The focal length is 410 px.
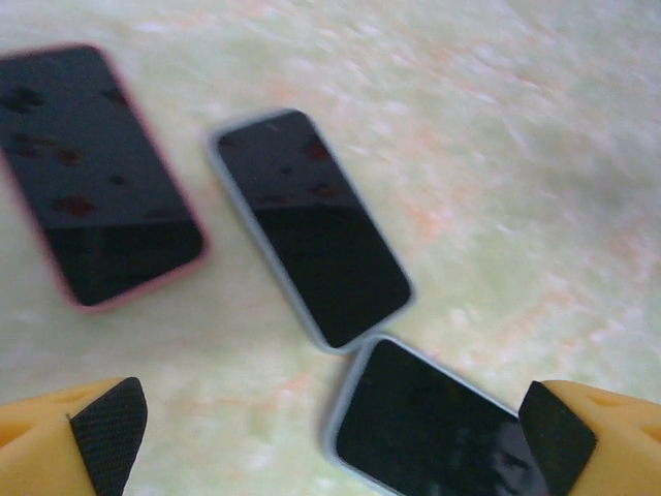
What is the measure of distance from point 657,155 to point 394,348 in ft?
1.32

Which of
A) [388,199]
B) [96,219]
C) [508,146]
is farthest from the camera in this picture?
[508,146]

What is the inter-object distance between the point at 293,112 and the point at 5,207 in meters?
0.17

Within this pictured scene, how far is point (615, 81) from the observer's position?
1.500 feet

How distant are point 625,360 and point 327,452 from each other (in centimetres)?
24.9

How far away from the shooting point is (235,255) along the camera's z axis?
23.1cm

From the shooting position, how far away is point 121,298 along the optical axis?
0.19 m

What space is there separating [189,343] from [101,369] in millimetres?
40

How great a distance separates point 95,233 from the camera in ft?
0.66

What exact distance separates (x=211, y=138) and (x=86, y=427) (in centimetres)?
19.5

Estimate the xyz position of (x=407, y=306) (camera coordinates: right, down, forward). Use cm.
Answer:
(4.6, 3.5, 24.6)

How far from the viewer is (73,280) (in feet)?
0.62

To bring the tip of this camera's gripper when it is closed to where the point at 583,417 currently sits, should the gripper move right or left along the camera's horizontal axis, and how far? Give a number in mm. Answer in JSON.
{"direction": "right", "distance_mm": 45}

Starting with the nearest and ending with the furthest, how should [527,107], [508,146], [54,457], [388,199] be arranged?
[54,457] < [388,199] < [508,146] < [527,107]

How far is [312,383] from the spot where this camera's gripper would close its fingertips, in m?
0.13

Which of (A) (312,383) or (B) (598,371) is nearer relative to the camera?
(A) (312,383)

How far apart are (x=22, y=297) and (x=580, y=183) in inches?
16.60

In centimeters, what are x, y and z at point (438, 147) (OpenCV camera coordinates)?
(8.5, -7.9, 31.9)

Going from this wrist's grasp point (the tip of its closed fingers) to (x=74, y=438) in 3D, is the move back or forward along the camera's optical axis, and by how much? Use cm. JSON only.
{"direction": "back", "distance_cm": 2.5}

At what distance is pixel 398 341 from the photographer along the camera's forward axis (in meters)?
0.23

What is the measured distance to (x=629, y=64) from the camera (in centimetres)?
48.3

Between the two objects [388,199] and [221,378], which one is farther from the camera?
[388,199]

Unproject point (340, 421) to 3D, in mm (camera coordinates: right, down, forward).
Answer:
(5, 89, 207)

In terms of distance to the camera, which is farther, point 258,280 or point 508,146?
point 508,146

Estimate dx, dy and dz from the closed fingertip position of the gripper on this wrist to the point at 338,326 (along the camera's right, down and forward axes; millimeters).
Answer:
(3, 14, 131)

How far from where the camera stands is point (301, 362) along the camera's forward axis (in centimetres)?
22.2

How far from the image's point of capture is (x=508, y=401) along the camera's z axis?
258mm
